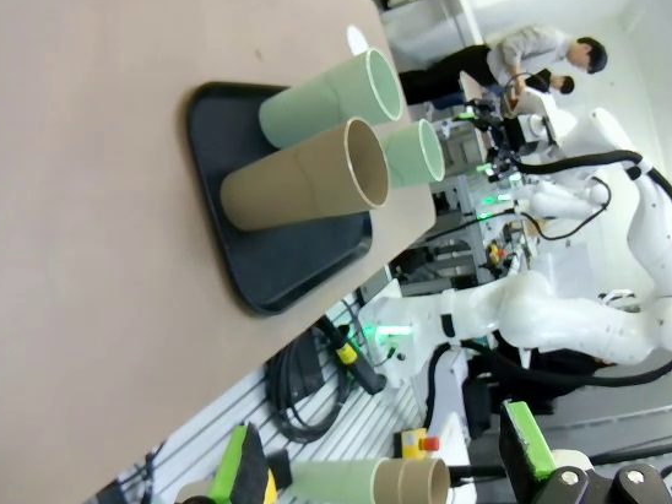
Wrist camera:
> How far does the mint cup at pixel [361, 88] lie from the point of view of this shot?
44.8 centimeters.
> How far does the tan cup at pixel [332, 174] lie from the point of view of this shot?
37.4 centimeters.
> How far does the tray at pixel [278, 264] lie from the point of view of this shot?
51.3 centimeters.
